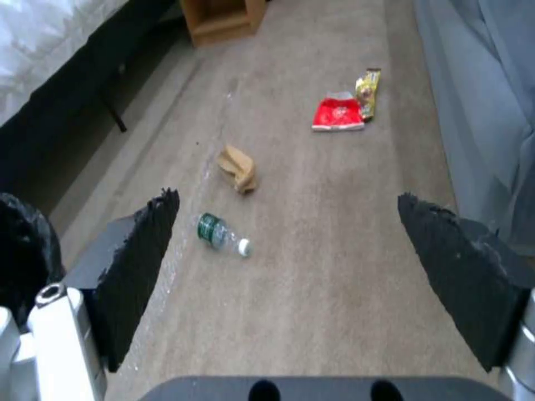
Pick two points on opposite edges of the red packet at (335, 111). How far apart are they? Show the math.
Physical size ≈ 14.2 cm
Opposite edges: (316, 112), (360, 110)
Size in the image = √((360 - 316)² + (112 - 110)²) = 44 px
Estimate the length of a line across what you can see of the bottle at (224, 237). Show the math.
Physical size ≈ 15.8 cm
Opposite edges: (198, 220), (249, 254)
Size in the image = √((249 - 198)² + (254 - 220)²) = 61 px
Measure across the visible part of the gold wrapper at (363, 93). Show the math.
Physical size ≈ 6.7 cm
Opposite edges: (355, 92), (375, 95)
Size in the image = √((375 - 355)² + (95 - 92)²) = 20 px
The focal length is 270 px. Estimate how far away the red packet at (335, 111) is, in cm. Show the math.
Distance from the camera = focal length · physical size / size in the image = 270 · 14.2 / 44 = 87.1 cm
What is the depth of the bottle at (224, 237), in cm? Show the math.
Distance from the camera = focal length · physical size / size in the image = 270 · 15.8 / 61 = 69.9 cm
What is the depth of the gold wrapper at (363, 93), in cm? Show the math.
Distance from the camera = focal length · physical size / size in the image = 270 · 6.7 / 20 = 90.5 cm
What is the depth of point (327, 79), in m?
1.089
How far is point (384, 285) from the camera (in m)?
0.579
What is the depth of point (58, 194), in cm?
111.7
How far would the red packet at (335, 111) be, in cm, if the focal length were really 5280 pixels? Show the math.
Distance from the camera = focal length · physical size / size in the image = 5280 · 14.2 / 44 = 1704.0 cm
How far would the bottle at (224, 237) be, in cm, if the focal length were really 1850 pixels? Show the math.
Distance from the camera = focal length · physical size / size in the image = 1850 · 15.8 / 61 = 479.2 cm
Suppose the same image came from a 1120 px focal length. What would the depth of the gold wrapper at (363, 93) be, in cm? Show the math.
Distance from the camera = focal length · physical size / size in the image = 1120 · 6.7 / 20 = 375.2 cm
